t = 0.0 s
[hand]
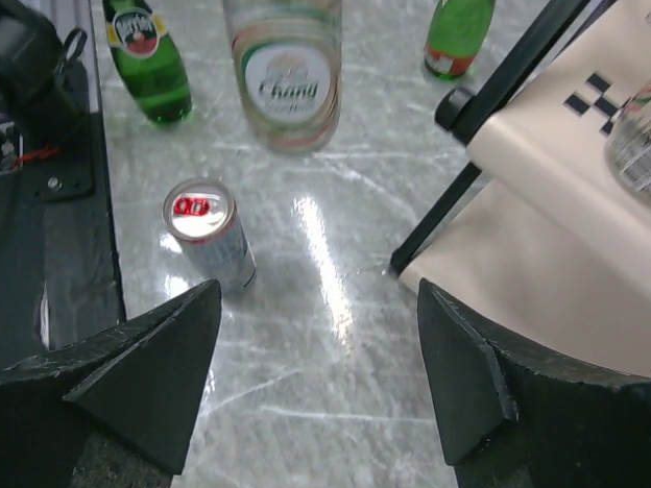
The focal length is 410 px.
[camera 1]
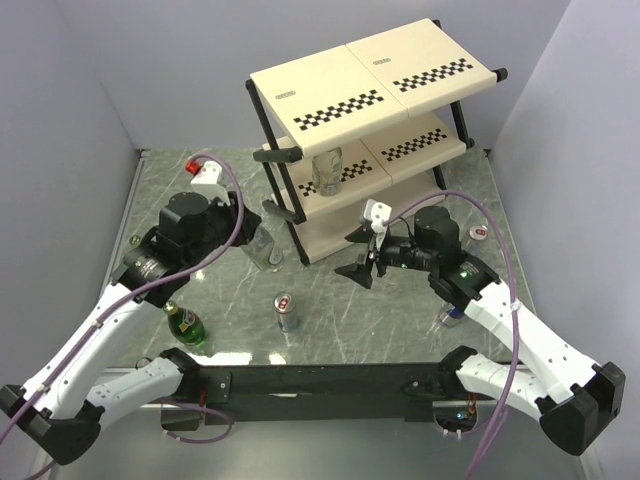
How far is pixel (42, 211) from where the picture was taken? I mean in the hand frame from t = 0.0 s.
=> 43.2 cm
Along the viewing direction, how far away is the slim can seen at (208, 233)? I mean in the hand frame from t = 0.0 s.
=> 29.1 cm
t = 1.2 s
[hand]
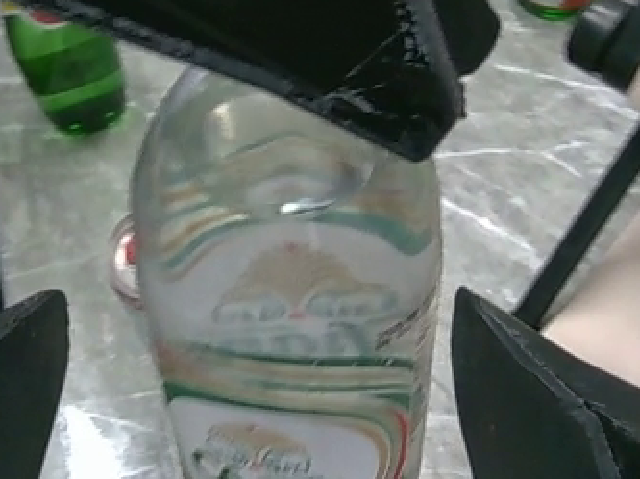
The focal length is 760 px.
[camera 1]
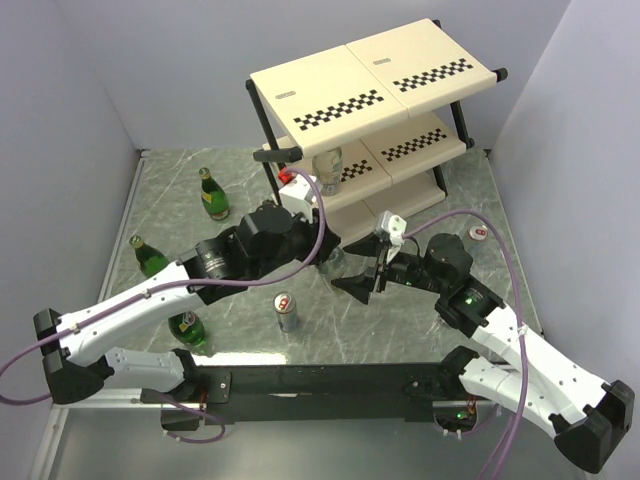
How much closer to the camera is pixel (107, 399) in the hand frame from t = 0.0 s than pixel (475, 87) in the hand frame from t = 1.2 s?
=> 46.4 cm
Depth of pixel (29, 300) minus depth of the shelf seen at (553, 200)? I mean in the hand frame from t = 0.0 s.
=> 18.8 cm
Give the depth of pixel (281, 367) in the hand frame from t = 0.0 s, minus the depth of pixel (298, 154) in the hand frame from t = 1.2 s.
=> 24.0 cm
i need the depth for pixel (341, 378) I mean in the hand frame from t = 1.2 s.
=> 15.2 cm
